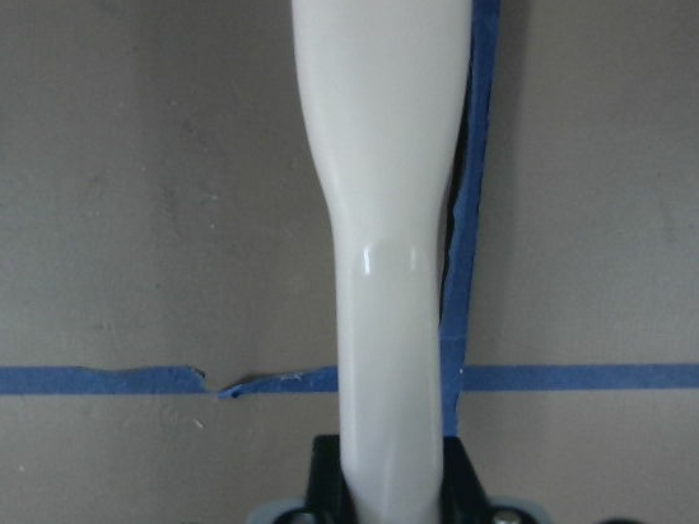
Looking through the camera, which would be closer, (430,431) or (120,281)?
(430,431)

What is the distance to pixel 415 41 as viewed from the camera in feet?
0.380

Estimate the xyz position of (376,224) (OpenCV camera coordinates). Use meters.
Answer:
(0.005, -0.008, 0.120)

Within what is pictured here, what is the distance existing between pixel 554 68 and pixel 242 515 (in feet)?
0.606

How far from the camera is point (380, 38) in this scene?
115mm

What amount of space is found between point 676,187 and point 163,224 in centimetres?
16.7

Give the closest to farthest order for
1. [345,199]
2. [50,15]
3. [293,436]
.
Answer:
[345,199]
[50,15]
[293,436]

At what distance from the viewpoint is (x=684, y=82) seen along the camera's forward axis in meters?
0.185

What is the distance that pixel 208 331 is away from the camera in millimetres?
192

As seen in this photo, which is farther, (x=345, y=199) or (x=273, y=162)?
(x=273, y=162)

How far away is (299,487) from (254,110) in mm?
132

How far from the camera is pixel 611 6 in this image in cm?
17.6

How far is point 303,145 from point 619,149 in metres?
0.101

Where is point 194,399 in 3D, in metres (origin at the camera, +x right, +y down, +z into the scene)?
(-0.052, 0.047, 0.199)

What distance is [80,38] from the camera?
16.5cm

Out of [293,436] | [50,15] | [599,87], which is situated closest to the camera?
[50,15]

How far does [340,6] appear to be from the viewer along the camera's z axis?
11.3cm

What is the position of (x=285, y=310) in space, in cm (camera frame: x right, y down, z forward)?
(-2.1, 1.6, 19.3)

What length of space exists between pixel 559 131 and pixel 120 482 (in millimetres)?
188

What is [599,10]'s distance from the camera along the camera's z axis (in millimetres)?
176

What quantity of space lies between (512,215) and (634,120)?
49 millimetres

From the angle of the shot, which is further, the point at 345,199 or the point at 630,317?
the point at 630,317

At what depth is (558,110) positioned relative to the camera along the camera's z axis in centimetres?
18.3
